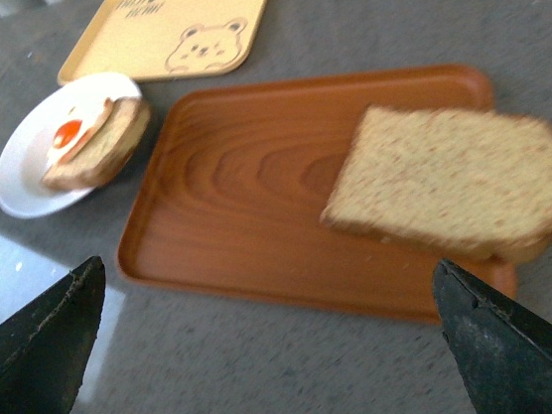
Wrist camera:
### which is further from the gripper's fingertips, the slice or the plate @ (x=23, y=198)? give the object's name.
the plate

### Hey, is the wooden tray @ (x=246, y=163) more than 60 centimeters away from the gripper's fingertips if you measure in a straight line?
nope

